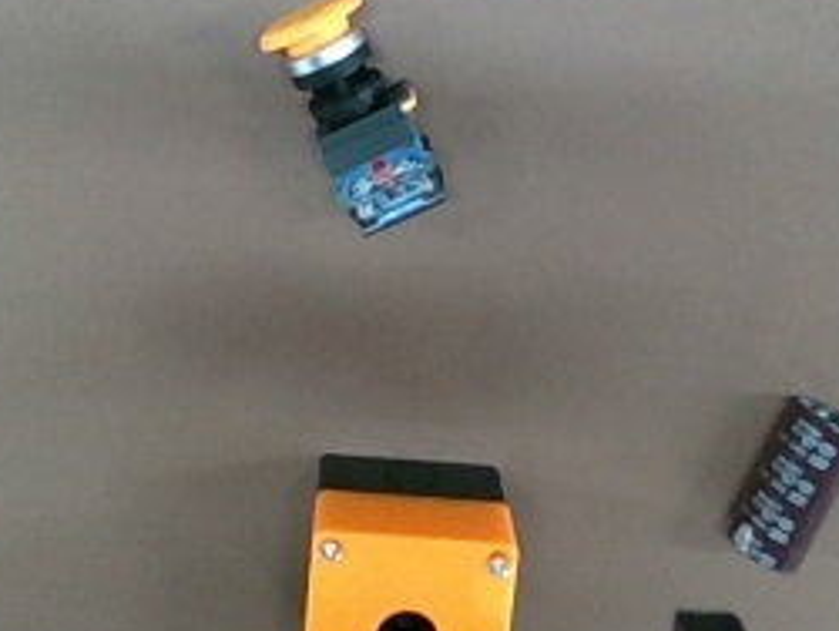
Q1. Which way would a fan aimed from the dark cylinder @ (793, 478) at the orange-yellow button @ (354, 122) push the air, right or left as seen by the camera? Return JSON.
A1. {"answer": "left"}

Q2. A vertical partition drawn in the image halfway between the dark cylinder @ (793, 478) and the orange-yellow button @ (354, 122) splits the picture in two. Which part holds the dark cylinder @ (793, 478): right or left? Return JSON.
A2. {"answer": "right"}

